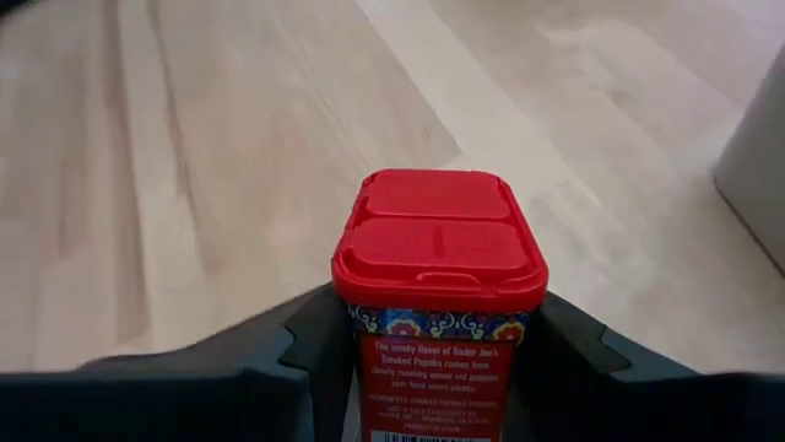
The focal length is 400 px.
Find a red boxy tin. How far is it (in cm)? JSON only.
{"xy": [439, 269], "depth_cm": 7.8}
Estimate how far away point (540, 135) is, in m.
0.245
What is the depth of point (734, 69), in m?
0.230
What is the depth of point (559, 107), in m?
0.250
